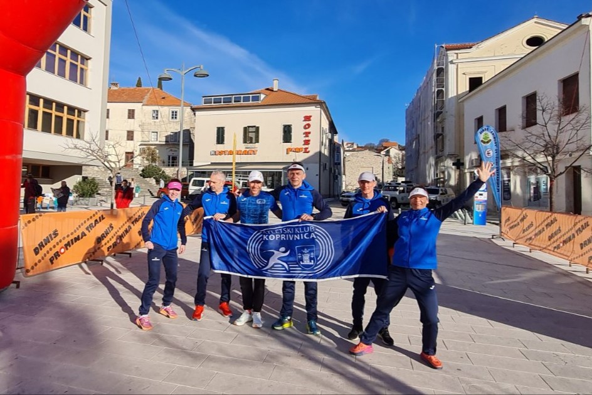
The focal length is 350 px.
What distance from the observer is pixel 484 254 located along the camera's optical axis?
10070 mm

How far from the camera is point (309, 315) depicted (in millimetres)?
4145

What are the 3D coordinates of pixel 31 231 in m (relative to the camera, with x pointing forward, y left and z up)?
(6.27, 4.77, -0.62)

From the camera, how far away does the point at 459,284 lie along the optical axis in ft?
22.0

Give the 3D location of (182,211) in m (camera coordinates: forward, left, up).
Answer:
(4.71, 1.54, -0.19)

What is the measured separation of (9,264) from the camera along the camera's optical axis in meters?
5.19

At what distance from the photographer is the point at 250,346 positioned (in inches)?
147

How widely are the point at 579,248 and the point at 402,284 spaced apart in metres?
7.22

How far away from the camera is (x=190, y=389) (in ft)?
9.47

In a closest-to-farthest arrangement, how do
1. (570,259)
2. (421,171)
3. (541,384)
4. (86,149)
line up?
(541,384) < (570,259) < (86,149) < (421,171)

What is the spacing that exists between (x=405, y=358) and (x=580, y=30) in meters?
20.0

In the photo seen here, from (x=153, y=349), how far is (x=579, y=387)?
13.1 feet

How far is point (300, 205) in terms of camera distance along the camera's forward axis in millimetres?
4340

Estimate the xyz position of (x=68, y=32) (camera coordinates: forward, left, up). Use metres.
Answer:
(20.70, 13.55, 9.81)

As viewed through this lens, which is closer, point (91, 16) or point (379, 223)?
point (379, 223)

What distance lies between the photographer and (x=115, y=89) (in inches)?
2108

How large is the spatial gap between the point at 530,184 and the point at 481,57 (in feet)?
43.5

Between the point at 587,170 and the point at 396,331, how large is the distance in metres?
16.9

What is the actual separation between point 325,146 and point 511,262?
104 ft

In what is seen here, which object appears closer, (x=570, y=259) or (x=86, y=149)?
(x=570, y=259)

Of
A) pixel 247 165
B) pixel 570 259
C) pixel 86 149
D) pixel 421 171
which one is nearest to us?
pixel 570 259

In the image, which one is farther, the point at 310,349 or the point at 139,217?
the point at 139,217

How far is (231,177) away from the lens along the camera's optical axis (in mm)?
32094
